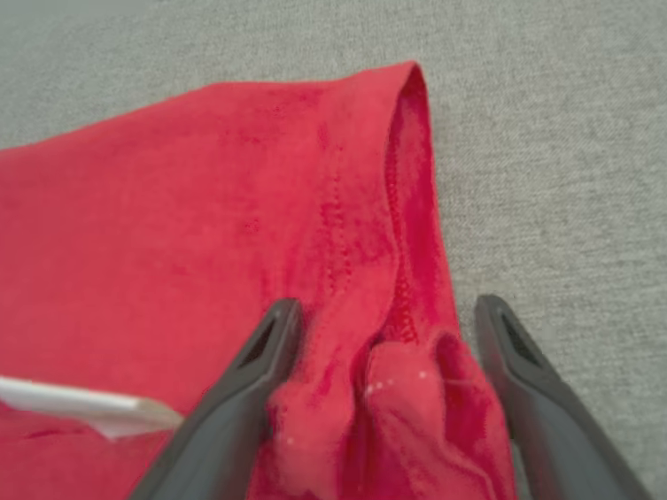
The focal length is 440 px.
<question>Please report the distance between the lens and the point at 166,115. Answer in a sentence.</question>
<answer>The point at 166,115 appears at a camera distance of 0.140 m.</answer>
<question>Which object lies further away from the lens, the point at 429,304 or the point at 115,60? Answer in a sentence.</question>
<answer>When the point at 429,304 and the point at 115,60 are compared by camera distance, the farther is the point at 115,60.</answer>
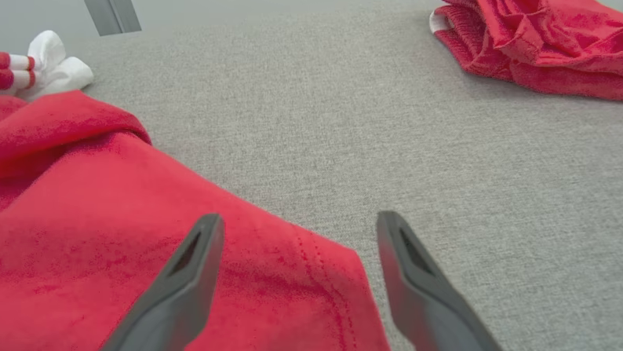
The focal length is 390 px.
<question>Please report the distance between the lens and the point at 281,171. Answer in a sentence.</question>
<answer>The point at 281,171 appears at a camera distance of 0.212 m.</answer>
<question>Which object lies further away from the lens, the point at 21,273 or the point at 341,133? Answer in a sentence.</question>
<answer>When the point at 21,273 and the point at 341,133 are compared by camera distance, the farther is the point at 341,133.</answer>
